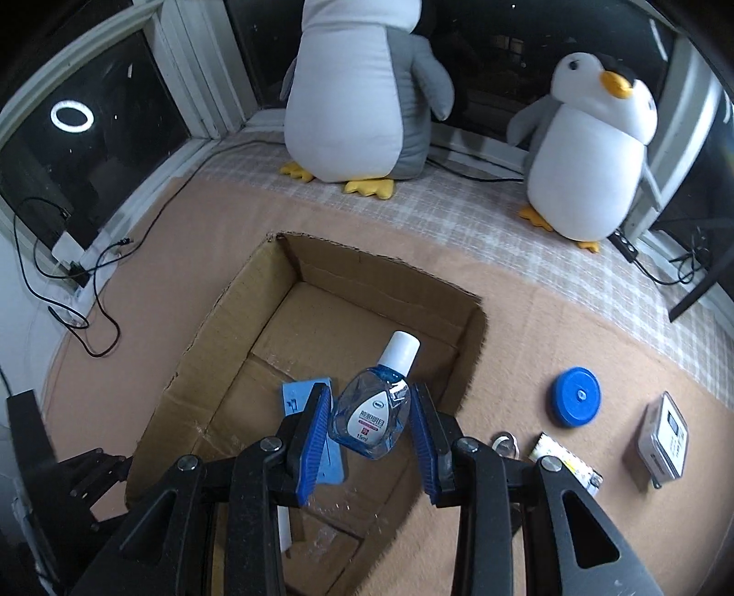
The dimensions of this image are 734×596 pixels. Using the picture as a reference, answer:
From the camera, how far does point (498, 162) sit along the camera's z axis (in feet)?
0.988

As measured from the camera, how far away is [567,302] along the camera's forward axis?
221 mm

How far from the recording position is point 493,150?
0.988 feet

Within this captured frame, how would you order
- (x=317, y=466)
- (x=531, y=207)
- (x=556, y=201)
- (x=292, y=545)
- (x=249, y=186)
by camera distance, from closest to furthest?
1. (x=317, y=466)
2. (x=292, y=545)
3. (x=556, y=201)
4. (x=531, y=207)
5. (x=249, y=186)

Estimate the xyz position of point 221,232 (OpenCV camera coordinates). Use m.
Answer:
(-0.179, -0.104, 0.300)

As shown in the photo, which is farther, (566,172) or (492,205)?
(492,205)

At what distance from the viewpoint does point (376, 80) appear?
0.196 meters

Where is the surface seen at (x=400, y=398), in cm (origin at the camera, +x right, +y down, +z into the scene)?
(1.3, 3.3, 11.3)

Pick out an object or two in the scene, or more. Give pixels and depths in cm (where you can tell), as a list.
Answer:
- open cardboard box (330,275): 22.5 cm
- metal ring (505,445)
- clear blue eye-drop bottle (370,415)
- patterned stick (575,463): 15.3 cm
- small white-and-grey case (663,436)
- blue round disc (576,397): 17.3 cm

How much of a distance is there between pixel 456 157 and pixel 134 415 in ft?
1.629

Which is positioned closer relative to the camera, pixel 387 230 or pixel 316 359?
pixel 316 359

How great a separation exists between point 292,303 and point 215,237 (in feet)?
0.519

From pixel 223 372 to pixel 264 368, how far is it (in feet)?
0.115

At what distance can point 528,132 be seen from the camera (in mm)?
204

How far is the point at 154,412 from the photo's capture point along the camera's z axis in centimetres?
14.7

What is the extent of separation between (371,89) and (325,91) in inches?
1.82

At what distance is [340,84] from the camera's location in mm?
202

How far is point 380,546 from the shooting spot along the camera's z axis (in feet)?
0.382
